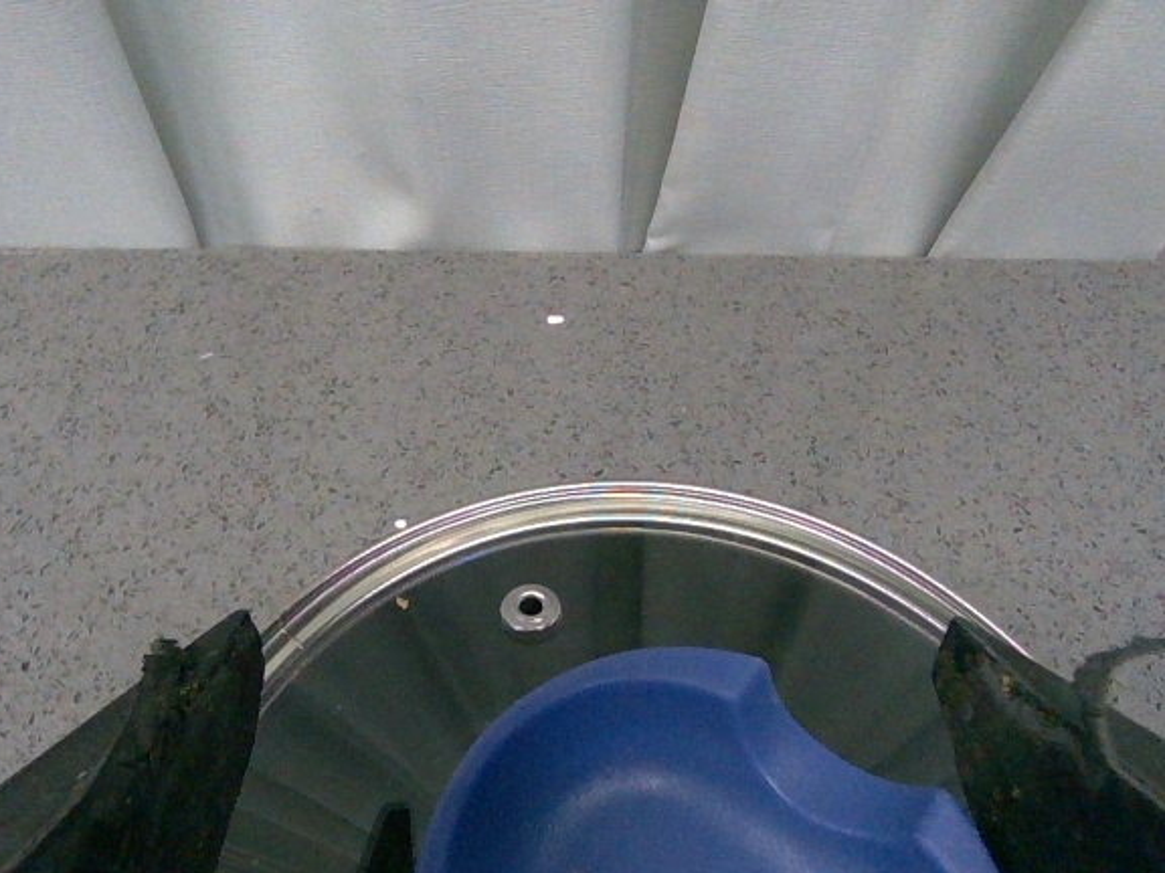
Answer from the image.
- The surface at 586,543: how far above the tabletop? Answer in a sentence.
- It's 8.9 cm up.
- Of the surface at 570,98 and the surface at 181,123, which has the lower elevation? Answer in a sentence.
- The surface at 181,123 is lower.
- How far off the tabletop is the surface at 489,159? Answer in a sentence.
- It's 4.6 cm up.
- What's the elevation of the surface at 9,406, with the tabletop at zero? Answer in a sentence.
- Its height is 0.0 cm.
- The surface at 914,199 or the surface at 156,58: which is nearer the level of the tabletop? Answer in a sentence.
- It's the surface at 914,199.
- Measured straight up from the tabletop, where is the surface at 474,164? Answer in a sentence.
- It's 4.3 cm up.
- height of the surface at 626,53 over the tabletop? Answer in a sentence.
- Its height is 8.6 cm.
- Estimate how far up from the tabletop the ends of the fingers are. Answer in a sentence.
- I'd estimate 12.7 cm.
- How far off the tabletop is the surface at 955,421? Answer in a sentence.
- Its height is 0.0 cm.
